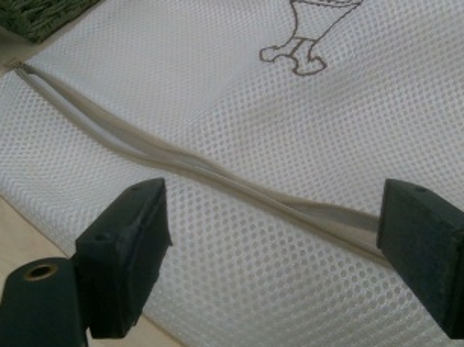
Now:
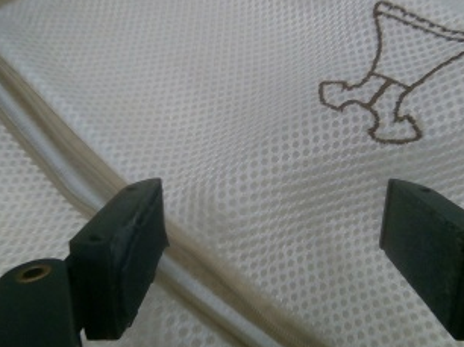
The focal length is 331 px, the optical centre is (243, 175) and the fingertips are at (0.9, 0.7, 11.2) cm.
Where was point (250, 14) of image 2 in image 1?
[212, 21]
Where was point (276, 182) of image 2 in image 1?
[238, 110]
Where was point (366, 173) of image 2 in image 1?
[296, 96]
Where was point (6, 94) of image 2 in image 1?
[60, 96]
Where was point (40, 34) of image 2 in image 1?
[73, 59]
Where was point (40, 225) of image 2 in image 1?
[94, 165]
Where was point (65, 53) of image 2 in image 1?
[92, 68]
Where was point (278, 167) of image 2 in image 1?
[237, 101]
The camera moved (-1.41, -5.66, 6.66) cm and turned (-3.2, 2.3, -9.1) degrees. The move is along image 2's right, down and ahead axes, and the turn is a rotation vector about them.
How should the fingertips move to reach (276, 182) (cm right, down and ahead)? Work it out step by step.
In image 1: (238, 110)
Lens distortion: small
Without the rotation = (238, 110) rotated by (3.2, -2.3, 9.1) degrees = (237, 90)
Parallax in y = 90 - 182 = -92 px
Pixels from centre = 90 - 175 = -85 px
Depth = (focal length * move down - pixels from centre * move ahead) / parallax = (331 * (-5.66) - (-85) * 6.66) / (-92) = (-1873.46 - (-566.1)) / (-92) = -1307.36 / (-92) = 14.2 cm
Right of the camera = (x - centre x) * depth / focal length = (276 - 243) * 14.2 / 331 = 1.4 cm
Down from the camera = (y - centre y) * depth / focal length = (182 - 175) * 14.2 / 331 = 0.3 cm
Offset = (right, down, depth) - fingertips = (1.4, 0.3, 14.2) - (0.9, 0.7, 11.2) = (0.5, -0.4, 3.0) cm
Between the fingers? no
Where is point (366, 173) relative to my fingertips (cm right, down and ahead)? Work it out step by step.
In image 1: (296, 96)
Lens distortion: small
Without the rotation = (296, 96) rotated by (3.2, -2.3, 9.1) degrees = (297, 85)
Parallax in y = 85 - 173 = -88 px
Pixels from centre = 85 - 175 = -90 px
Depth = (focal length * move down - pixels from centre * move ahead) / parallax = (331 * (-5.66) - (-90) * 6.66) / (-88) = (-1873.46 - (-599.4)) / (-88) = -1274.06 / (-88) = 14.5 cm
Right of the camera = (x - centre x) * depth / focal length = (366 - 243) * 14.5 / 331 = 5.4 cm
Down from the camera = (y - centre y) * depth / focal length = (173 - 175) * 14.5 / 331 = -0.1 cm
Offset = (right, down, depth) - fingertips = (5.4, -0.1, 14.5) - (0.9, 0.7, 11.2) = (4.5, -0.8, 3.3) cm
Between the fingers? no
